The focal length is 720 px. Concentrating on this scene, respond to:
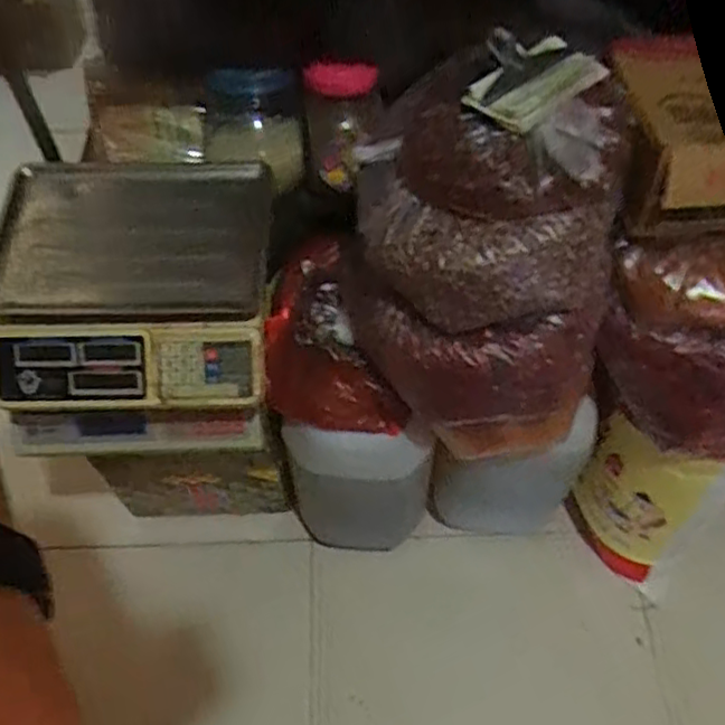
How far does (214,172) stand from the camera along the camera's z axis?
3.228 ft

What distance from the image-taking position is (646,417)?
97.5 centimetres

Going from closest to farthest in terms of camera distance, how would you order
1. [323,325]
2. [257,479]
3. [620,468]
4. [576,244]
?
[576,244], [323,325], [620,468], [257,479]

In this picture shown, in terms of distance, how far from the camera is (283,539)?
135.1 cm

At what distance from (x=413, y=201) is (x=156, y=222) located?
0.337 m

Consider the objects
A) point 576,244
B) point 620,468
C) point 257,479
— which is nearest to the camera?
point 576,244

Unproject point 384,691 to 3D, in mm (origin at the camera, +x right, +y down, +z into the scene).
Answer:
(41, 620, 1353)

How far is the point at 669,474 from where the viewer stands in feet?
3.517

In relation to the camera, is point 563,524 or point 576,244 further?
point 563,524

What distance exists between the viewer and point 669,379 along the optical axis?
0.921m

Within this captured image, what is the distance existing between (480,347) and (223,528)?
0.731 m

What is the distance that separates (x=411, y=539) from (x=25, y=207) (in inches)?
34.24

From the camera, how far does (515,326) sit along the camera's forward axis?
812 millimetres

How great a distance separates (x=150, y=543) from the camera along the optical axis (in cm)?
134.2

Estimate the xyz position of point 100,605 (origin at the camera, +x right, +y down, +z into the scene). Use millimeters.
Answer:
(-490, 454, 1342)

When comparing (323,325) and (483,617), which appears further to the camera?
(483,617)

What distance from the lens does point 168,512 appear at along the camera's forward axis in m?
1.341

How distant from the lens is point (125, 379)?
0.848 metres

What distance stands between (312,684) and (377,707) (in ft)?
0.425

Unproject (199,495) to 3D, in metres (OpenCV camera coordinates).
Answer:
(-0.291, 0.237, 1.286)

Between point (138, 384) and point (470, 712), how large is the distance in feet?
3.022

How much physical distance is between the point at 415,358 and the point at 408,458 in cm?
21.0

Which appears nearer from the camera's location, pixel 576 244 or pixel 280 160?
pixel 576 244
